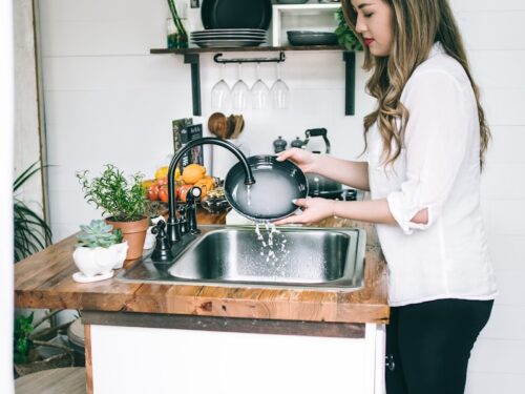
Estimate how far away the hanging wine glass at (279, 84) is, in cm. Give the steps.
Edge pixels: (276, 63), (282, 110)
Real size: about 21.8 cm
Apparent size = sqrt((282 - 276)^2 + (110 - 63)^2) = 47 px
Focal length: about 660 px
Depth = focal length * real size / apparent size = 660 * 21.8 / 47 = 306.1 cm
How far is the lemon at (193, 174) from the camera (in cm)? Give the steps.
Edge pixels: (181, 174), (205, 174)
Real size: about 9.8 cm
Apparent size = 205 - 181 = 24 px
Depth = focal length * real size / apparent size = 660 * 9.8 / 24 = 269.5 cm
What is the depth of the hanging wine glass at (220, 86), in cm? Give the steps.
Edge pixels: (220, 64), (220, 111)
Real size: about 22.2 cm
Apparent size = 111 - 64 = 47 px
Depth = focal length * real size / apparent size = 660 * 22.2 / 47 = 311.7 cm
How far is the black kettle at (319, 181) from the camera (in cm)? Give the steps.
Edge pixels: (318, 127), (327, 198)
Real size: about 29.5 cm
Apparent size = sqrt((327 - 318)^2 + (198 - 127)^2) = 72 px
Depth = focal length * real size / apparent size = 660 * 29.5 / 72 = 270.4 cm
